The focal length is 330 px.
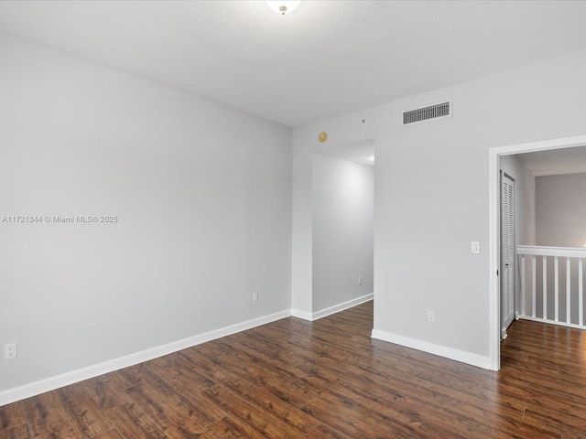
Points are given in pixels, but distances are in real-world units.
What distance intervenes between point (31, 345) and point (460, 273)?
4.05 metres

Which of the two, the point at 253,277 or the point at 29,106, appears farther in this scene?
the point at 253,277

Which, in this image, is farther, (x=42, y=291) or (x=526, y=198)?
(x=526, y=198)

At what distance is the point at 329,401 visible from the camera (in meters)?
2.62

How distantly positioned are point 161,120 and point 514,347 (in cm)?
469

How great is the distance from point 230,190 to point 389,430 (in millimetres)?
3072

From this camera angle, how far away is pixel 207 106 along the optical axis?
13.1ft

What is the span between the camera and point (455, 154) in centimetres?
351

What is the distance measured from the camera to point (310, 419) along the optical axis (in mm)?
2375

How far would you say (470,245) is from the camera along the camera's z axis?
3.40m

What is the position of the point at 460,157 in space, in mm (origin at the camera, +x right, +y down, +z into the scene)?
(1783, -659, 3477)

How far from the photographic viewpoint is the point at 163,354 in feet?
11.6

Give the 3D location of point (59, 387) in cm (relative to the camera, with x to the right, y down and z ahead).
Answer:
(-201, 145, 282)

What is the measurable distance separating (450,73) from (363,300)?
392cm

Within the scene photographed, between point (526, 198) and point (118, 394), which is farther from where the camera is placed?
point (526, 198)

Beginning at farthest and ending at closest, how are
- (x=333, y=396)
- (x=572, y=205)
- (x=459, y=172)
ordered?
(x=572, y=205) > (x=459, y=172) > (x=333, y=396)

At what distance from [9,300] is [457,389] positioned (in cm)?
378

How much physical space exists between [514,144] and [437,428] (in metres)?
2.61

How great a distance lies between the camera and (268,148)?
15.6 ft

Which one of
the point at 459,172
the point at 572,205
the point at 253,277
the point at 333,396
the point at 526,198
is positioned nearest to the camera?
the point at 333,396

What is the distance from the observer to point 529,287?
20.6 ft

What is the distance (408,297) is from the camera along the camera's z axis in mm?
3859

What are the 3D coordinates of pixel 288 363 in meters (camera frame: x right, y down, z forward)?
(-0.04, 1.47, 3.32)
